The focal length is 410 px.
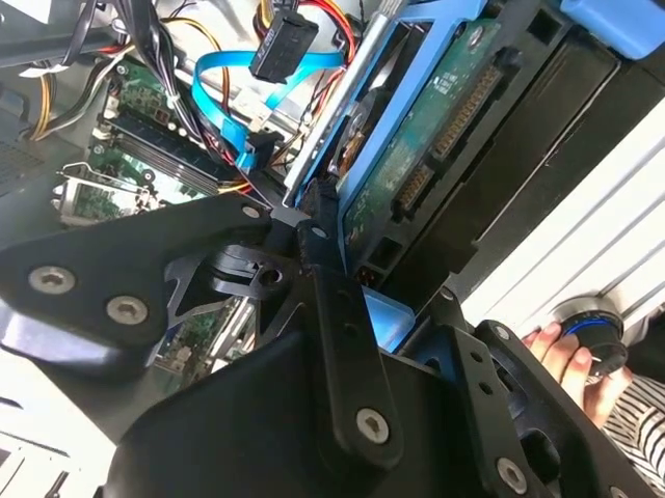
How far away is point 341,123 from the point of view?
0.19 metres

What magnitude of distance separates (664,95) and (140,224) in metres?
0.18

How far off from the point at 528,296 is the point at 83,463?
0.43m

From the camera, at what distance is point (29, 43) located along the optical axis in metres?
0.21

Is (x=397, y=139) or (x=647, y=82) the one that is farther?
(x=647, y=82)

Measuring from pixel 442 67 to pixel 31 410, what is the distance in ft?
0.39

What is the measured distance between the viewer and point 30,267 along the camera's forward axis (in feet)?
0.21

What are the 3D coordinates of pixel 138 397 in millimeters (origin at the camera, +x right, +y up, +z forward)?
(-30, -24, 64)

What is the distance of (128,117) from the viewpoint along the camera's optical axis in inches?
12.41

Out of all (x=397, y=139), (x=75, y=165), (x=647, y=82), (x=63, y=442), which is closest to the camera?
(x=63, y=442)

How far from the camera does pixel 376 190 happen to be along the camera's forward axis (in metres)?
0.12

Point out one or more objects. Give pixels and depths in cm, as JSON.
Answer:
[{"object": "dark plug", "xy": [286, 46], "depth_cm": 13.7}]

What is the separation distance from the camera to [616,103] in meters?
0.15

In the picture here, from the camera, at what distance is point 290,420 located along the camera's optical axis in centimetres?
6.5

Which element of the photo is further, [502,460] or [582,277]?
[582,277]

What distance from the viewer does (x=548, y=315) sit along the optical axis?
0.42 metres

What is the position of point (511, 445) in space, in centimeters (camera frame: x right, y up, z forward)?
(3.2, -3.5, 7.2)

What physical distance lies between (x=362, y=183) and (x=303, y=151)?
7.0cm
